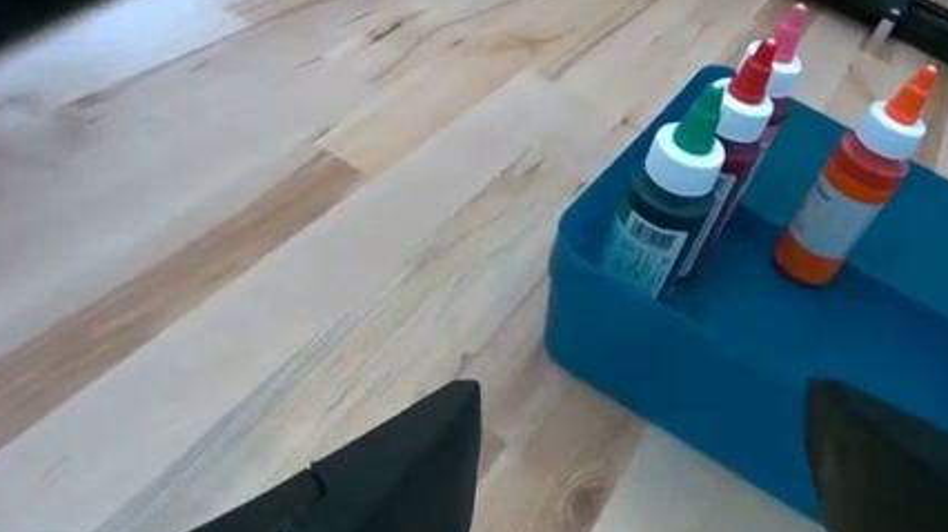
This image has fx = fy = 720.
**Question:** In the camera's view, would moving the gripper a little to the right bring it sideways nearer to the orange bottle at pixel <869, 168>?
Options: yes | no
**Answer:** yes

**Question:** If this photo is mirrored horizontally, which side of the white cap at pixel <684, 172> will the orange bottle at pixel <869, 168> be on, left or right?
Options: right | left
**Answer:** left

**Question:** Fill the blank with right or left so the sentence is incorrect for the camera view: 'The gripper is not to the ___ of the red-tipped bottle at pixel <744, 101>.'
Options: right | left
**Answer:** left

